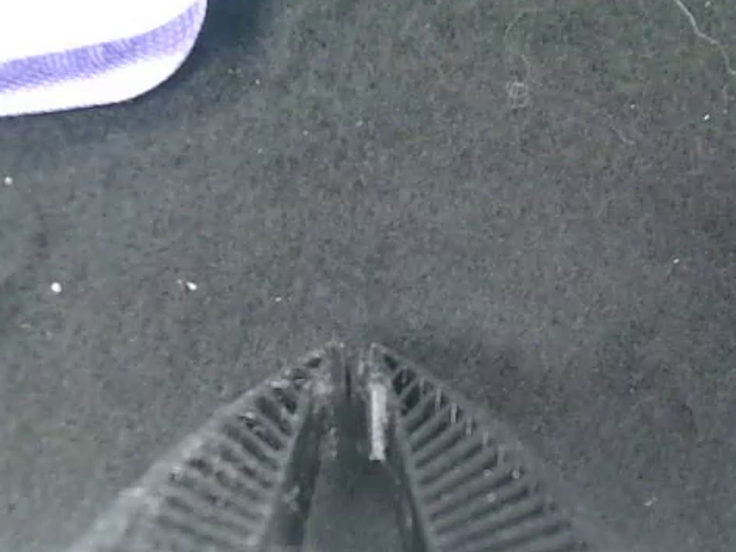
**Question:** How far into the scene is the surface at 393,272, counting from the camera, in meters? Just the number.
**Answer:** 0.158

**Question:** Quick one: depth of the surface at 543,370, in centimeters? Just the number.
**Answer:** 15.5

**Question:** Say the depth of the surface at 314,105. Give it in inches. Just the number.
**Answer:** 6.3

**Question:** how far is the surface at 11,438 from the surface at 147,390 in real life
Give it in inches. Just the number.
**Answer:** 1.1

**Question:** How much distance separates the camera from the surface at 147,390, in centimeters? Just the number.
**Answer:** 15.4

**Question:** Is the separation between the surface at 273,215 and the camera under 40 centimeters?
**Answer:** Yes.

